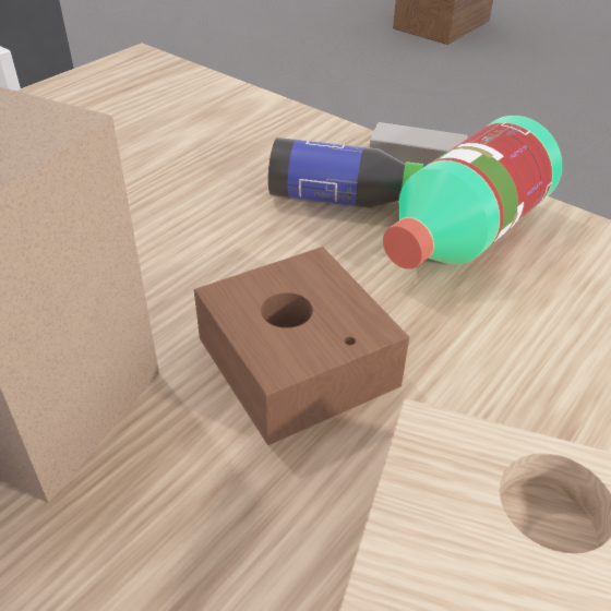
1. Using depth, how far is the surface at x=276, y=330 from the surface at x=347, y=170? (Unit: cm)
17.7 centimeters
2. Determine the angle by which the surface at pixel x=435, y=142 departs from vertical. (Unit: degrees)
90 degrees
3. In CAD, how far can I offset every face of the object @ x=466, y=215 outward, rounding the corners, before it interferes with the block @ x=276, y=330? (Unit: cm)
4.2 centimeters
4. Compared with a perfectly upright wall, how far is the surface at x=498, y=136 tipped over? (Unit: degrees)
86 degrees
